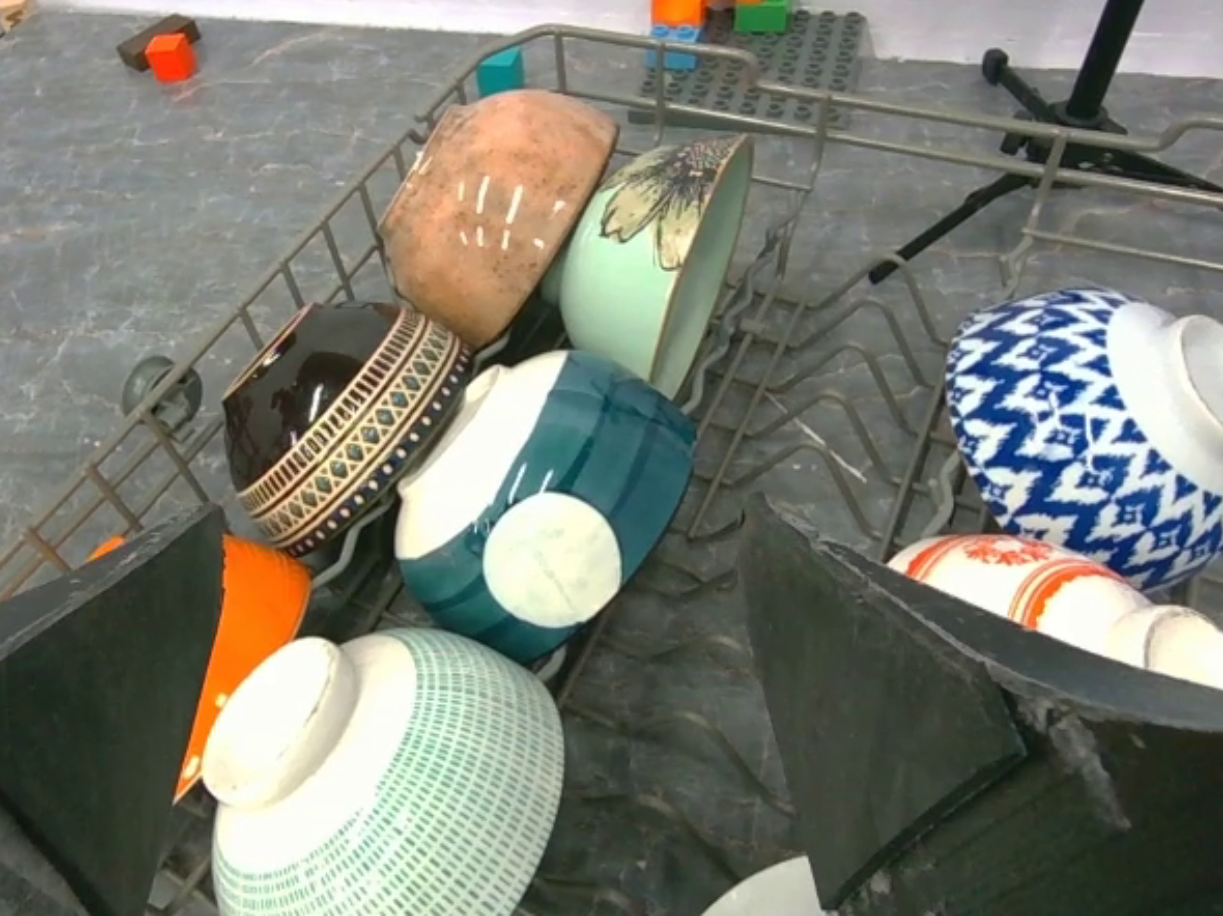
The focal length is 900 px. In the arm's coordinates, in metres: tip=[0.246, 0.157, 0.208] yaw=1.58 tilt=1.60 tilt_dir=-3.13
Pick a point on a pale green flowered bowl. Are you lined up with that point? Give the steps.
Pale green flowered bowl: at (662, 233)
Where the gripper would land if it went straight down: (548, 765)
Offset right in the picture ≈ 0.050 m
Offset up in the picture ≈ 0.170 m
Picture right, in the arm's axes = (cos(yaw), sin(yaw)) = (cos(1.58), sin(1.58)) = (-0.009, 1.000)
Picture up, in the arm's axes = (-sin(yaw), cos(yaw)) = (-1.000, -0.009)
Move = offset right × picture right + offset up × picture up = 0.050 × (-0.009, 1.000) + 0.170 × (-1.000, -0.009) = (-0.170, 0.048) m
New position = tip + move = (0.246, 0.157) + (-0.170, 0.048) = (0.076, 0.205) m
Distance to move = √((-0.170)² + 0.048²) = 0.177 m
Lined up (within 0.02 m)? 0.177 ≥ 0.02, so no
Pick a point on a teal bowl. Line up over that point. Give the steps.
Teal bowl: at (548, 492)
Where the gripper would land if it went straight down: (548, 765)
Offset right in the picture ≈ 0.005 m
Offset up in the picture ≈ 0.071 m
Picture right, in the arm's axes = (cos(yaw), sin(yaw)) = (cos(1.58), sin(1.58)) = (-0.009, 1.000)
Picture up, in the arm's axes = (-sin(yaw), cos(yaw)) = (-1.000, -0.009)
Move = offset right × picture right + offset up × picture up = 0.005 × (-0.009, 1.000) + 0.071 × (-1.000, -0.009) = (-0.071, 0.004) m
New position = tip + move = (0.246, 0.157) + (-0.071, 0.004) = (0.175, 0.161) m
Distance to move = √((-0.071)² + 0.004²) = 0.071 m
Lined up already (within 0.02 m)? 0.071 ≥ 0.02, so no
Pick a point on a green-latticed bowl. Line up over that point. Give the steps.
Green-latticed bowl: at (392, 771)
Where the gripper would land if it went straight down: (548, 765)
Offset right in the picture ≈ -0.037 m
Offset up in the picture ≈ -0.008 m
Picture right, in the arm's axes = (cos(yaw), sin(yaw)) = (cos(1.58), sin(1.58)) = (-0.009, 1.000)
Picture up, in the arm's axes = (-sin(yaw), cos(yaw)) = (-1.000, -0.009)
Move = offset right × picture right + offset up × picture up = -0.037 × (-0.009, 1.000) + (-0.008) × (-1.000, -0.009) = (0.008, -0.037) m
New position = tip + move = (0.246, 0.157) + (0.008, -0.037) = (0.254, 0.120) m
Distance to move = √(0.008² + (-0.037)²) = 0.038 m
Lined up already (within 0.02 m)? 0.038 ≥ 0.02, so no
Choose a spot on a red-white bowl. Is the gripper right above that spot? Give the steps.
Red-white bowl: at (1047, 585)
Where the gripper would land if it went straight down: (548, 765)
Offset right in the picture ≈ 0.135 m
Offset up in the picture ≈ 0.037 m
Picture right, in the arm's axes = (cos(yaw), sin(yaw)) = (cos(1.58), sin(1.58)) = (-0.009, 1.000)
Picture up, in the arm's axes = (-sin(yaw), cos(yaw)) = (-1.000, -0.009)
Move = offset right × picture right + offset up × picture up = 0.135 × (-0.009, 1.000) + 0.037 × (-1.000, -0.009) = (-0.038, 0.135) m
New position = tip + move = (0.246, 0.157) + (-0.038, 0.135) = (0.208, 0.292) m
Distance to move = √((-0.038)² + 0.135²) = 0.140 m
Lined up (within 0.02 m)? 0.140 ≥ 0.02, so no
